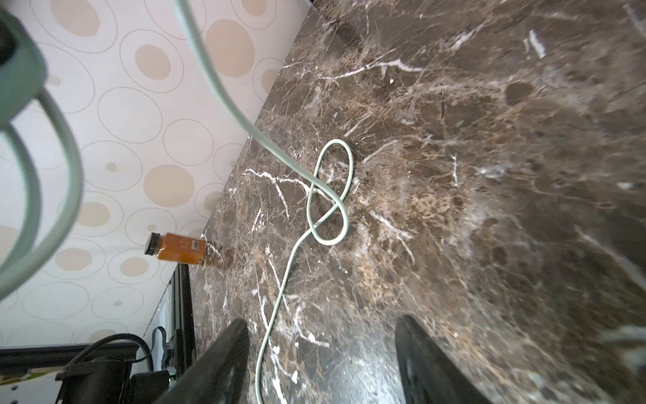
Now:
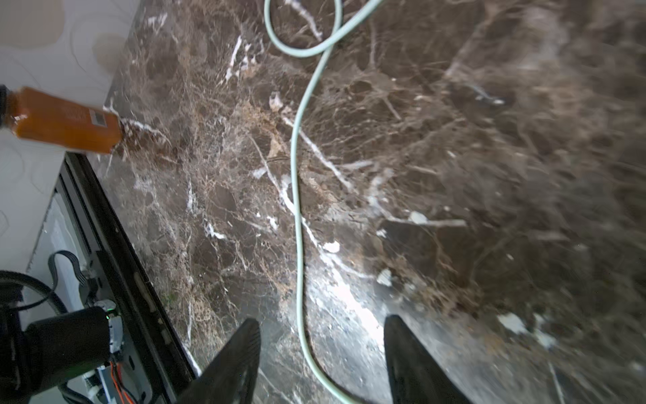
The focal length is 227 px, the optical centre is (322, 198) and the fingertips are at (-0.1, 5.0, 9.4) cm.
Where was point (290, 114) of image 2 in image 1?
[271, 258]
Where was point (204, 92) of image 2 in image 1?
[242, 236]
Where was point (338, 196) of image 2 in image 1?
[283, 315]
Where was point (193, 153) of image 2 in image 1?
[231, 272]
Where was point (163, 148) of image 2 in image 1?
[220, 266]
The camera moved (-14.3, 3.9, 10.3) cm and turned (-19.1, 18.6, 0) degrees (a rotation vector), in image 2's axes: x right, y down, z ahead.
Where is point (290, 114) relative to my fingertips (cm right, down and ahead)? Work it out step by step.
Match in image 1: (271, 258)
Lens distortion: small
With the camera's turn undone = (271, 258) rotated by (19.1, -18.6, 0) degrees = (187, 183)
Disparity in x = 187 - 290 = -103 px
Pixels from centre = 187 - 322 = -135 px
Depth = (focal length * move right - pixels from centre * move ahead) / disparity = (227 * (-14.3) - (-135) * 10.3) / (-103) = (-3246.1 - (-1390.5)) / (-103) = -1855.6 / (-103) = 18.0 cm
Right of the camera ≈ -2.6 cm
Down from the camera ≈ -6.3 cm
Offset = (right, down, depth) - fingertips = (-2.6, -6.3, 18.0) - (-0.1, 5.0, 9.4) = (-2.5, -11.3, 8.6) cm
Would closing now pinch that exact spot? no
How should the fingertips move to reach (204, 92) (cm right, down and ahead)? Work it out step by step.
Match in image 1: (242, 236)
Lens distortion: small, but non-square pixels can throw off triangulation
Depth by eye ≈ 23.1 cm
Right of the camera ≈ -12.1 cm
Down from the camera ≈ -10.2 cm
Offset = (right, down, depth) - fingertips = (-12.1, -10.2, 23.1) - (-0.1, 5.0, 9.4) = (-12.0, -15.2, 13.7) cm
Would closing now pinch that exact spot? no
